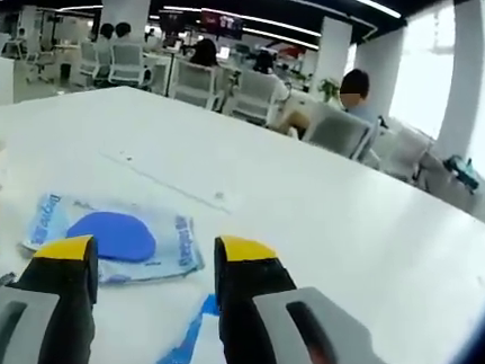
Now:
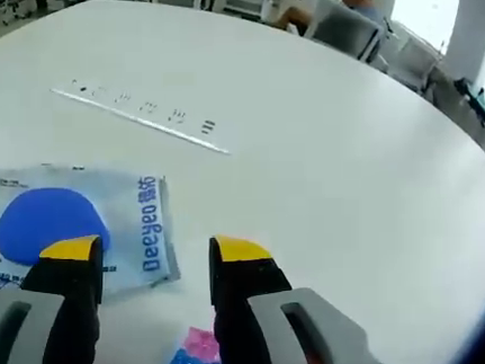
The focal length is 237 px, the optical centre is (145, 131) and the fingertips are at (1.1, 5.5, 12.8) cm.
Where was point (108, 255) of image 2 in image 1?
[155, 255]
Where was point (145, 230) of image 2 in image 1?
[181, 242]
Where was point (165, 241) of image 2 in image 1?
[194, 248]
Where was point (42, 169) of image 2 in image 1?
[108, 200]
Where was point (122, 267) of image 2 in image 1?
[164, 262]
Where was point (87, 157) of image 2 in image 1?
[137, 199]
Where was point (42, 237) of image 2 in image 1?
[109, 240]
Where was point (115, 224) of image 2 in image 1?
[161, 239]
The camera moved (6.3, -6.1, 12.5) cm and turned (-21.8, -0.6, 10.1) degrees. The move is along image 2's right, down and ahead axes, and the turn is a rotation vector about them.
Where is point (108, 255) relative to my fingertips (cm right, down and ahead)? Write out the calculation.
Same point in image 1: (155, 255)
Lens distortion: large, but it has little effect on this depth
Corrected for the turn = (155, 255) rotated by (21.8, 0.6, -10.1) degrees = (168, 152)
Disparity in y = 152 - 255 = -103 px
Pixels from centre = 152 - 131 = 21 px
Depth = (focal length * move down - pixels from centre * move ahead) / disparity = (237 * (-6.1) - 21 * 12.5) / (-103) = (-1445.7 - 262.5) / (-103) = -1708.2 / (-103) = 16.6 cm
Right of the camera ~ -2.9 cm
Down from the camera ~ 9.7 cm
From the fingertips = (right, down, depth) - fingertips = (-2.9, 9.7, 16.6) - (1.1, 5.5, 12.8) = (-4.0, 4.2, 3.8) cm
Between the fingers? no
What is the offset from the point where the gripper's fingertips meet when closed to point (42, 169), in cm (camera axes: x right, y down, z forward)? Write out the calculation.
Same point in image 1: (108, 200)
Lens distortion: too large to triangulate
Depth by eye ~ 22.7 cm
Right of the camera ~ -10.7 cm
Down from the camera ~ 3.9 cm
From the fingertips = (right, down, depth) - fingertips = (-10.7, 3.9, 22.7) - (1.1, 5.5, 12.8) = (-11.8, -1.6, 9.9) cm
Between the fingers? no
